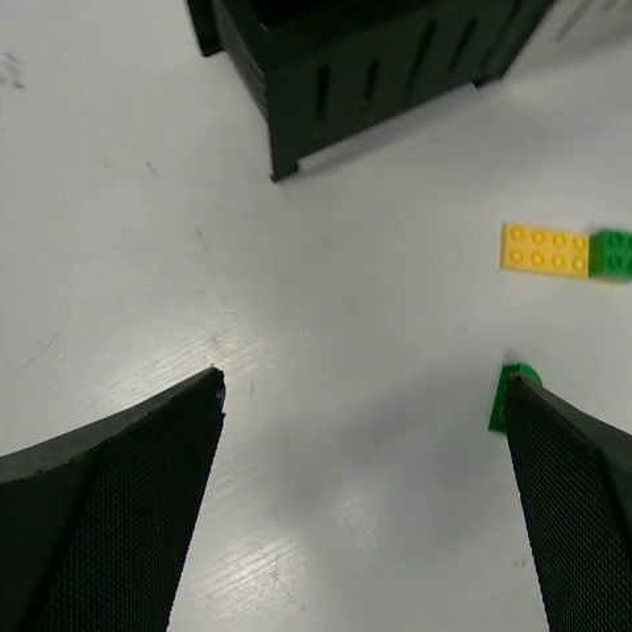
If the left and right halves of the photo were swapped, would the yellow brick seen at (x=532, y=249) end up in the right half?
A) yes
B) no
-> B)
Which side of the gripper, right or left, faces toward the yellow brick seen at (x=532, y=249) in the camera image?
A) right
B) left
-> A)
